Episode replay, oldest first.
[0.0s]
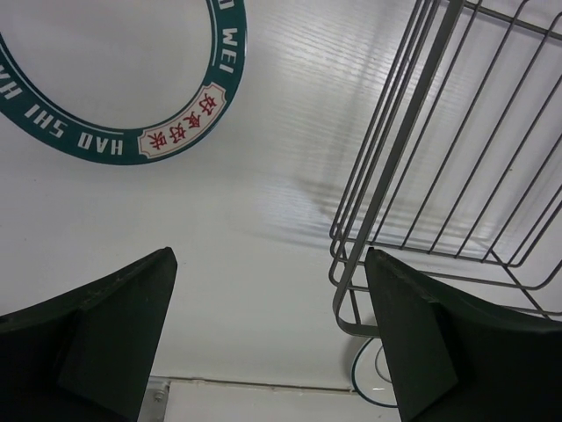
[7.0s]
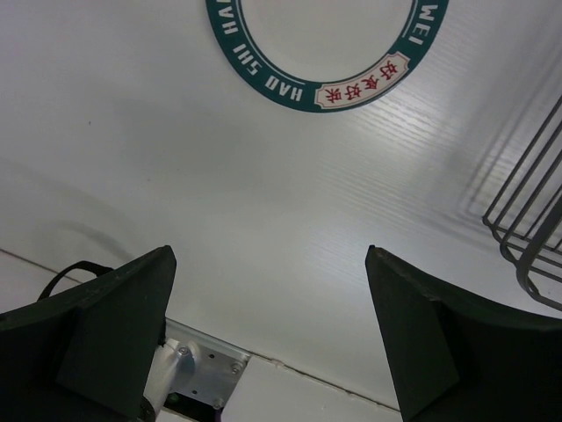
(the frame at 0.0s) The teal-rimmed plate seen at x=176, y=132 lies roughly 15.0 cm from the fingertips.
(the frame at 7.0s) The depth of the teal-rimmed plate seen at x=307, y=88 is 28.3 cm.
